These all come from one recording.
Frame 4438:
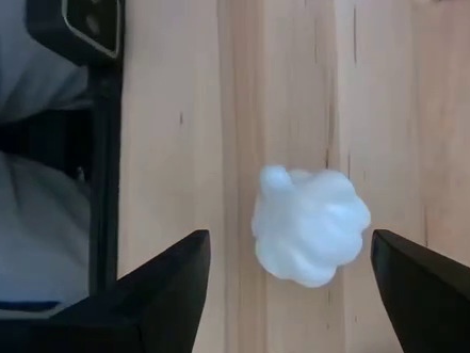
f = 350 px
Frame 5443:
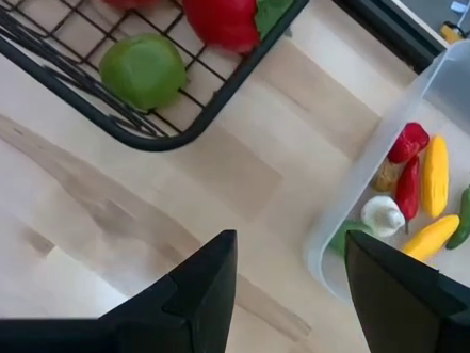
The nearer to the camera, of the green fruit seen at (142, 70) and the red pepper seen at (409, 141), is the green fruit.
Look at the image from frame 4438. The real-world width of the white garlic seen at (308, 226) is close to 5.3 cm.
